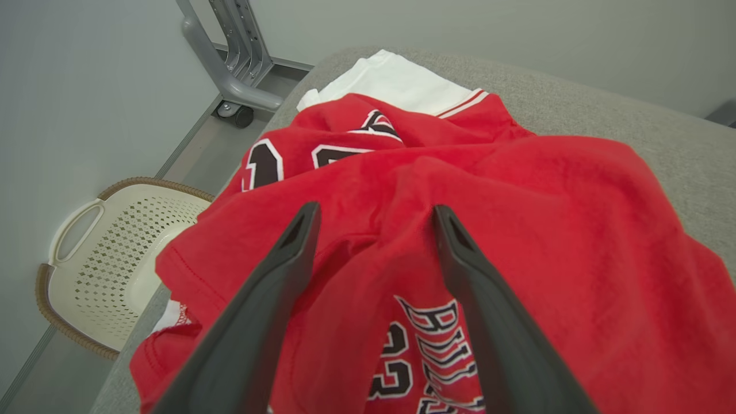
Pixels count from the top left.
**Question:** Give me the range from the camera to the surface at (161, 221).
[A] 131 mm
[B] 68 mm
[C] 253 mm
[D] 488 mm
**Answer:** D

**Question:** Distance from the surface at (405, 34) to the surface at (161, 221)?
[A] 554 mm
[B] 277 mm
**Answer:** A

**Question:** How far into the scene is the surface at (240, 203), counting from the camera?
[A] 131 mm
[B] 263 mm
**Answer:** A

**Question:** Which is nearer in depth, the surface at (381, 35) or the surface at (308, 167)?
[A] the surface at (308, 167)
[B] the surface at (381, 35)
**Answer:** A

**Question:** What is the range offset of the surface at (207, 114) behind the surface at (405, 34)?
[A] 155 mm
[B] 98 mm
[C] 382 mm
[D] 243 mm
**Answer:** B

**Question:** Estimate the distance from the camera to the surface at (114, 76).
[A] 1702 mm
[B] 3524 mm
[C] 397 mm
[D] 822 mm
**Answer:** C

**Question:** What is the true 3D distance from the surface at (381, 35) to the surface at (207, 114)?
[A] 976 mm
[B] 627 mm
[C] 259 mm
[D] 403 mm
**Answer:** D

